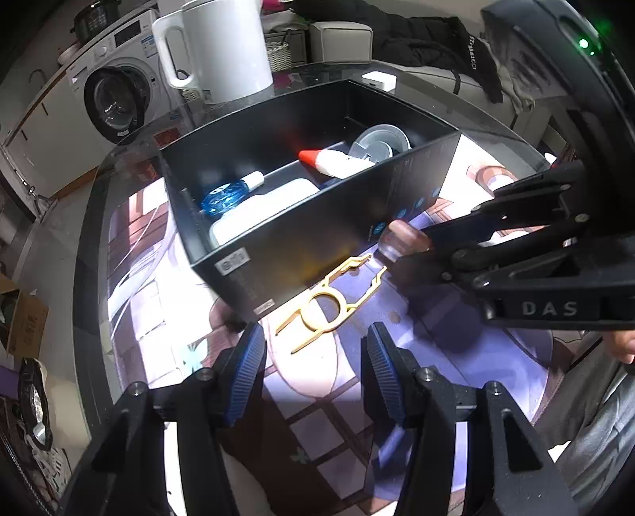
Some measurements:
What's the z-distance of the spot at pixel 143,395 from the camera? 5.9 cm
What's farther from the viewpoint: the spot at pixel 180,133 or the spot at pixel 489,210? the spot at pixel 180,133
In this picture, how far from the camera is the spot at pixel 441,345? 12.8 cm
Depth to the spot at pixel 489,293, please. 6.9 cm
